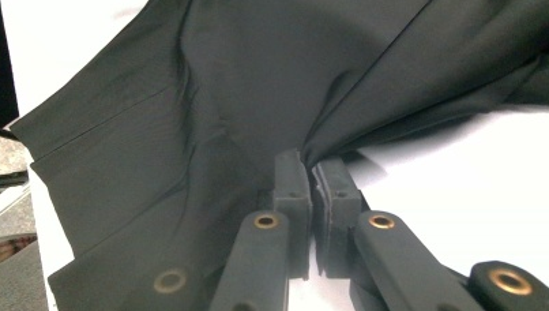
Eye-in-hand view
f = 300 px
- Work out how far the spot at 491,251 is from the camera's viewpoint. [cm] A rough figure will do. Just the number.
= 10
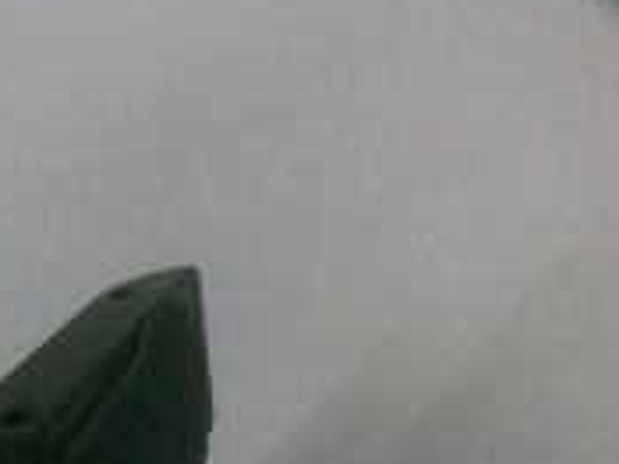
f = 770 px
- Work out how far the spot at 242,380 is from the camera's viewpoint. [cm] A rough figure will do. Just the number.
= 14
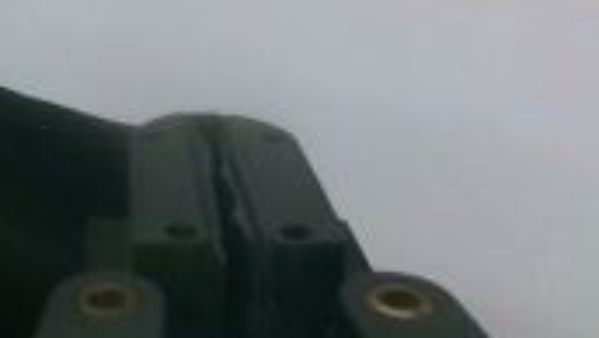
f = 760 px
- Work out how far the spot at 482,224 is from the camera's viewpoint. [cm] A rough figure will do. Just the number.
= 24
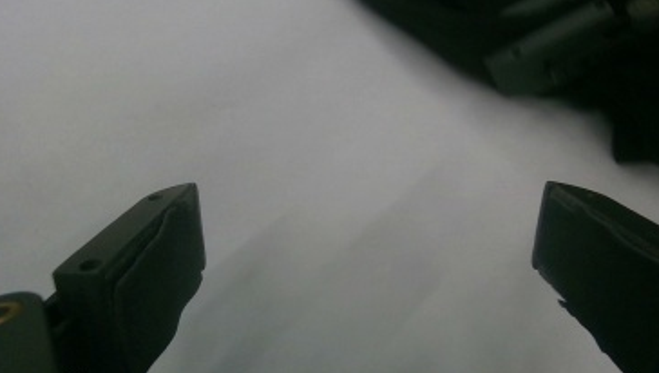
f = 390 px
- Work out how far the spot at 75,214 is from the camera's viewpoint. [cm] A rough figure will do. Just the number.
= 12
